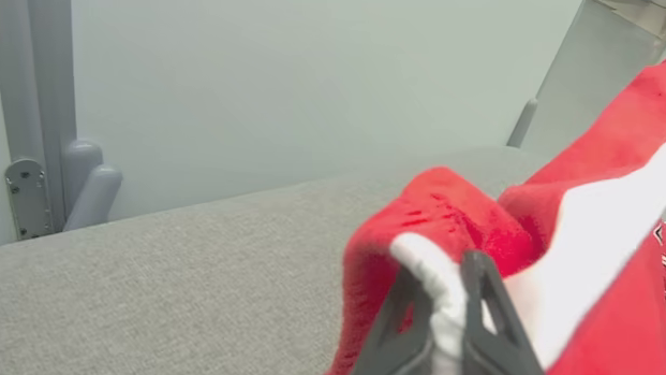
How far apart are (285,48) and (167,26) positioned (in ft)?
0.528

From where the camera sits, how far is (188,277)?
1.195 ft

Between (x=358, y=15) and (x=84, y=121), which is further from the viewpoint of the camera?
(x=358, y=15)

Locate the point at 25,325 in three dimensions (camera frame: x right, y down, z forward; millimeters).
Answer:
(-168, 76, 313)

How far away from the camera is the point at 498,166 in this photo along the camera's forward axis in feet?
2.056

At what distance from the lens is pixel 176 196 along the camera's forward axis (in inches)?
31.30

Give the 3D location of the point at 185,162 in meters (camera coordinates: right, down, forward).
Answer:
(-0.197, -0.033, 0.773)

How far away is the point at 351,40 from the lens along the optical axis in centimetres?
80.4

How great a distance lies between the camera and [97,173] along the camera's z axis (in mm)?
699

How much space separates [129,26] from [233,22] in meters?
0.120

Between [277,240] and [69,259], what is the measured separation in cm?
13.6

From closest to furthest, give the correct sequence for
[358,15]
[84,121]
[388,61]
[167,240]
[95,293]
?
[95,293] < [167,240] < [84,121] < [358,15] < [388,61]

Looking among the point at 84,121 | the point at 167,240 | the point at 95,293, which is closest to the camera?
the point at 95,293

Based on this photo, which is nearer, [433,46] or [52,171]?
[52,171]

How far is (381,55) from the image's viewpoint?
856 millimetres

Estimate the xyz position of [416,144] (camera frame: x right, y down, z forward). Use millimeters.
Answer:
(172, -89, 1045)

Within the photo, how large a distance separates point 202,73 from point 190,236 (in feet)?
1.166

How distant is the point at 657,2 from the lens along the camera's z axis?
3.966 metres

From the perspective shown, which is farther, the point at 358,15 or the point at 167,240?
the point at 358,15

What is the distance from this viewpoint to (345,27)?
786 mm

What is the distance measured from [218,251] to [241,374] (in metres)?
0.113

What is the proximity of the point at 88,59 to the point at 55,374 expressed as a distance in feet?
1.401

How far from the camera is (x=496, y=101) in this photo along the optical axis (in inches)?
44.13
